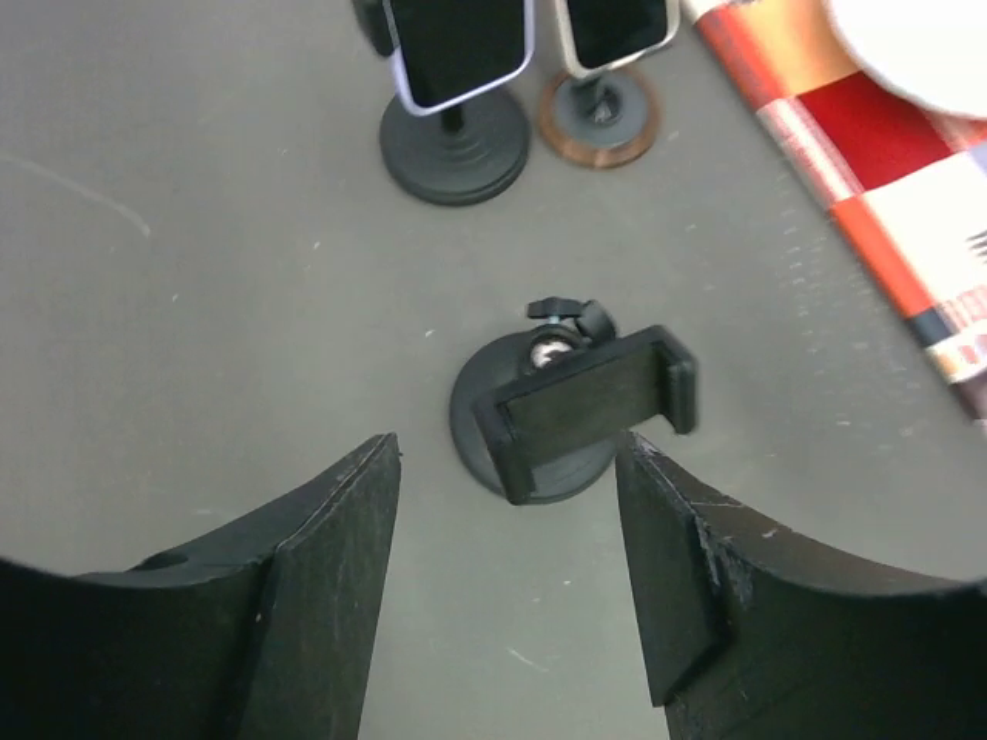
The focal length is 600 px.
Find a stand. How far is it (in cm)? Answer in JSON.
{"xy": [460, 154], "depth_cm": 43.0}
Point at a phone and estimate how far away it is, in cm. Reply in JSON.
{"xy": [457, 47], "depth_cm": 29.9}
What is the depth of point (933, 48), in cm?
44.9
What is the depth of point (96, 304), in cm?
42.1
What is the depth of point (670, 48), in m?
0.473
